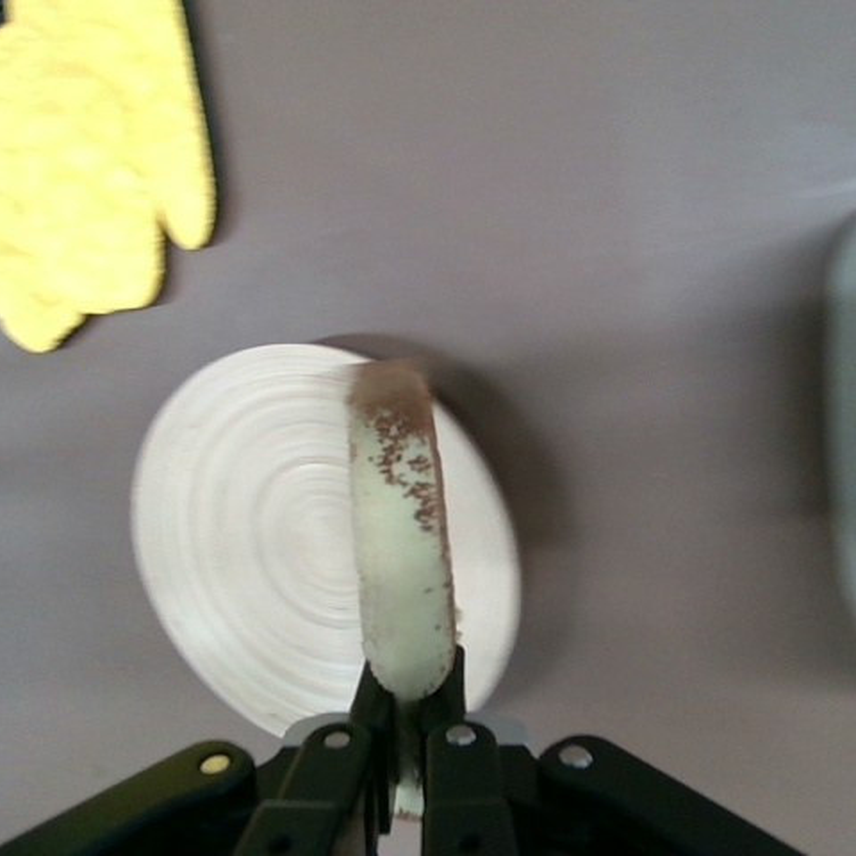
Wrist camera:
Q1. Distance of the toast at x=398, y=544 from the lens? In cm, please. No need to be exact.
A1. ~14 cm

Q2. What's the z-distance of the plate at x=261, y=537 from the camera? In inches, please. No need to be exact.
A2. ~20 in

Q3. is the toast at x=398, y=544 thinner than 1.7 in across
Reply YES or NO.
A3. YES

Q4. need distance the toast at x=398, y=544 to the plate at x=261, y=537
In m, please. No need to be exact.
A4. ~0.41 m

